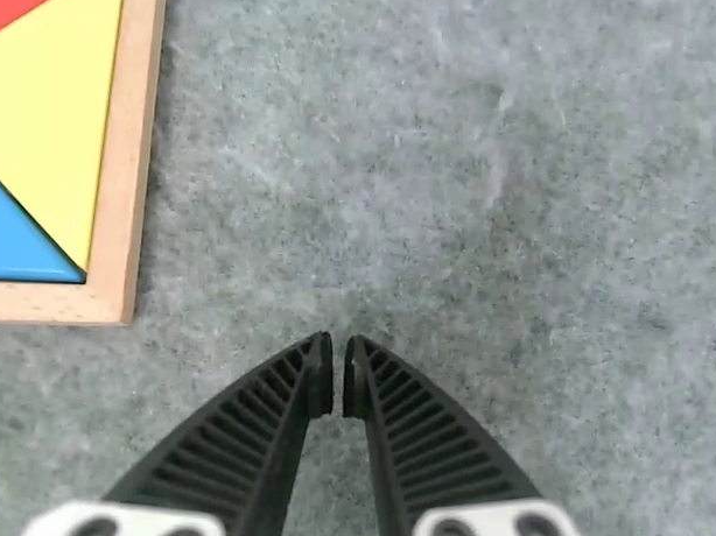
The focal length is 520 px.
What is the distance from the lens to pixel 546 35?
0.604ft

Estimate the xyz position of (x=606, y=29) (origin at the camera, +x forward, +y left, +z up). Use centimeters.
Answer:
(18.8, -9.0, 8.6)

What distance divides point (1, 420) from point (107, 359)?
0.095ft

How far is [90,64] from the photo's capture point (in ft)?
0.502

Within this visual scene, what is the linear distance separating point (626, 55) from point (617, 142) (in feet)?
0.116

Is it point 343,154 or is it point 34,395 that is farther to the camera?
point 343,154

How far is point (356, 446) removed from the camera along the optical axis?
144 millimetres

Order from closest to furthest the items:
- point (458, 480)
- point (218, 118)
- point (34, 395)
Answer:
point (458, 480) < point (34, 395) < point (218, 118)

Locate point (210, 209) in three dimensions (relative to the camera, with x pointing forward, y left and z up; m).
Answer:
(0.156, 0.043, 0.017)

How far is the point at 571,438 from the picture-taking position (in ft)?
0.503

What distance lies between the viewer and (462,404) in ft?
0.495

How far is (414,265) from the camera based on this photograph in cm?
15.9

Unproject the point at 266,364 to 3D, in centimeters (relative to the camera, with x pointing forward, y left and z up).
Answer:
(11.1, 1.9, -2.0)

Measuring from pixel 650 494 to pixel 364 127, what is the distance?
0.460 ft

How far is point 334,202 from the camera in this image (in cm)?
16.1

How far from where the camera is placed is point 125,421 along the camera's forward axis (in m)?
0.140

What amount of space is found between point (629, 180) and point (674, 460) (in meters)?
0.090

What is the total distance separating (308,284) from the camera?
15.4 cm

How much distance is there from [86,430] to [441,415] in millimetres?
95

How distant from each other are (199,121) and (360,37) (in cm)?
6.0

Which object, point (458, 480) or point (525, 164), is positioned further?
point (525, 164)

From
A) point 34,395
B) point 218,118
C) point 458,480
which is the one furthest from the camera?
point 218,118

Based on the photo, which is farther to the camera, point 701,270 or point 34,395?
point 701,270
